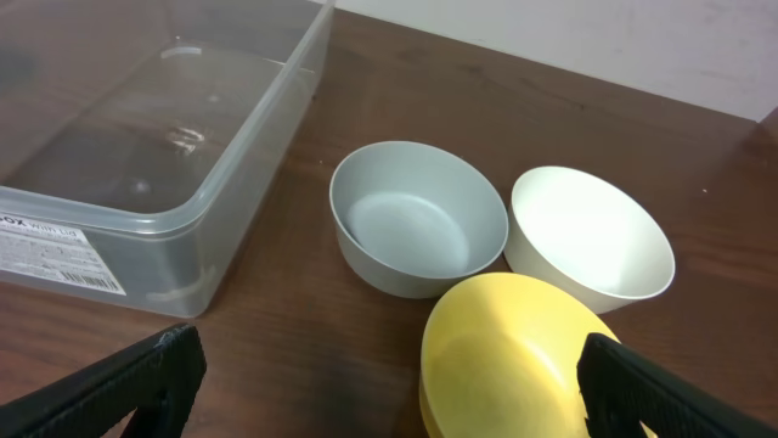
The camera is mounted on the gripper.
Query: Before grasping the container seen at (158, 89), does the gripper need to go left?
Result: Yes
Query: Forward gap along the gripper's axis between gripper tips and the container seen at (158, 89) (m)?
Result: The container seen at (158, 89): 0.309 meters.
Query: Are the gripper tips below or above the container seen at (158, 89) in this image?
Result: In the image, the gripper tips are below the container seen at (158, 89).
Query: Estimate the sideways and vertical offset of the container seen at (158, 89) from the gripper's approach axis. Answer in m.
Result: The sideways and vertical offset from the gripper's axis to the container seen at (158, 89) is 0.214 meters to the left and 0.028 meters up.
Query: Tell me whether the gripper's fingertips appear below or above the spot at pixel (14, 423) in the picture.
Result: In the picture, the gripper's fingertips are above the spot at pixel (14, 423).
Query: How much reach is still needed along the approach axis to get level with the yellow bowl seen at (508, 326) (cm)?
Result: That'd be 12.8 centimeters.
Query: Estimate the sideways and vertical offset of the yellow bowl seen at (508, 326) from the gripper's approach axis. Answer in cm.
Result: The gripper should go 7.8 centimeters to the right and 9.6 centimeters down.
